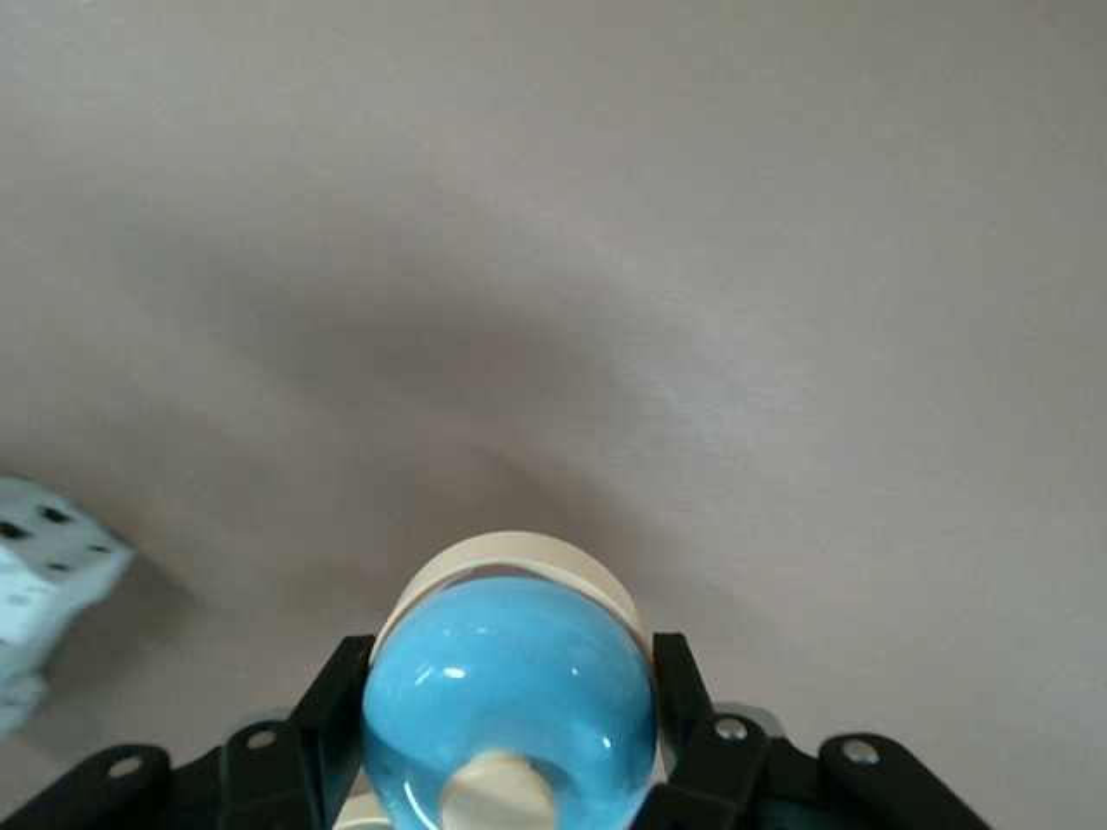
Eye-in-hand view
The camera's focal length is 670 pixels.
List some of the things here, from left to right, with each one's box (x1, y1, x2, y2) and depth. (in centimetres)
- white plastic object: [0, 477, 133, 738], 19.3 cm
- white plastic object: [370, 531, 652, 666], 14.3 cm
- white plastic object: [439, 752, 557, 830], 11.2 cm

